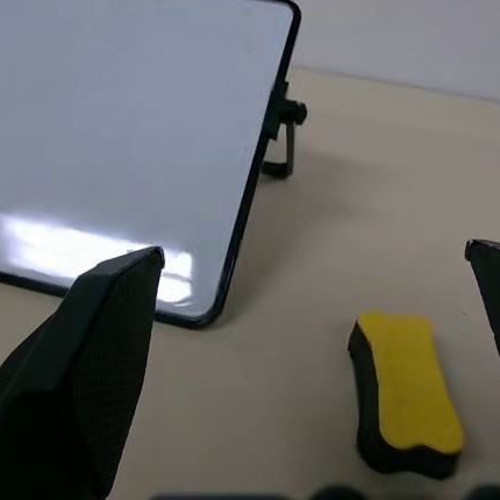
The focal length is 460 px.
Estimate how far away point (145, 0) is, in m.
0.282
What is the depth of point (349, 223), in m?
0.322
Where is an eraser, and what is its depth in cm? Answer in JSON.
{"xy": [406, 406], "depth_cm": 18.5}
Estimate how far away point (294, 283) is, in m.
0.262
